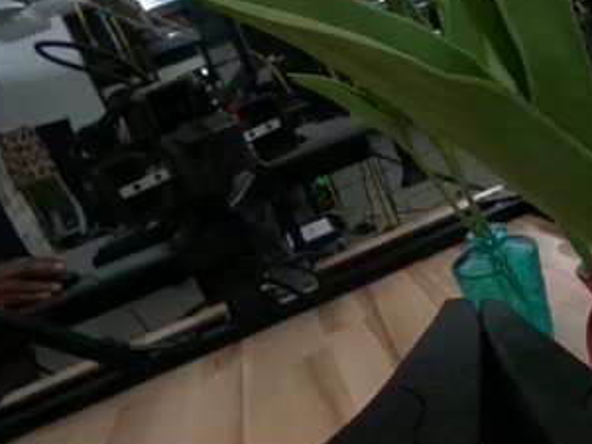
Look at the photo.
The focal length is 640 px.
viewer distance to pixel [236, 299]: 768 mm
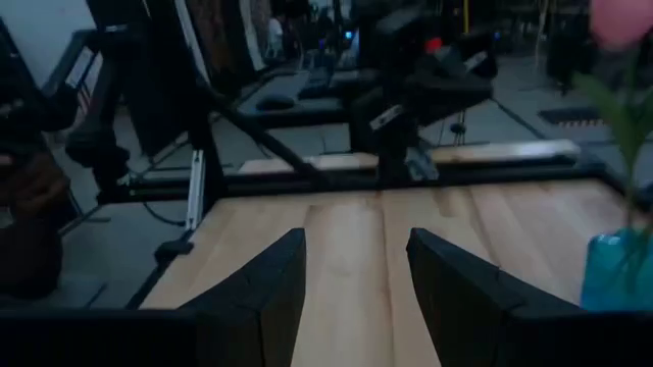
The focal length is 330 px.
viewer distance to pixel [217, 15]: 3897 mm
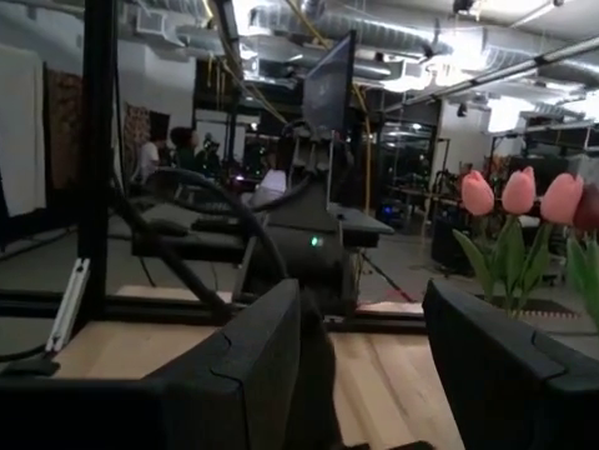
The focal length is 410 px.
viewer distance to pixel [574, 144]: 5053 mm
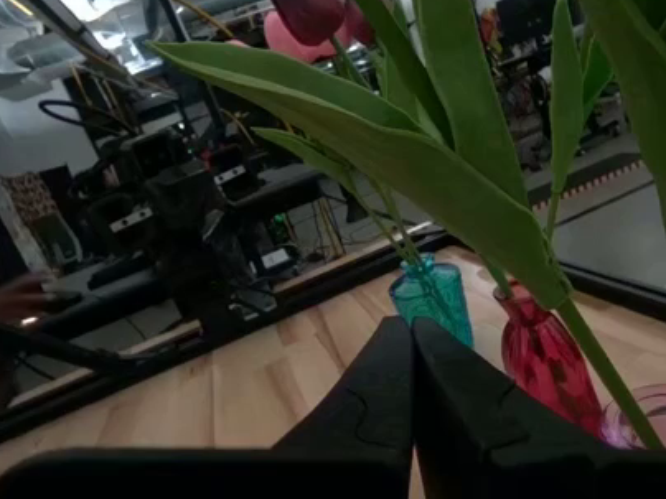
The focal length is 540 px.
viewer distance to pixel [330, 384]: 537 mm
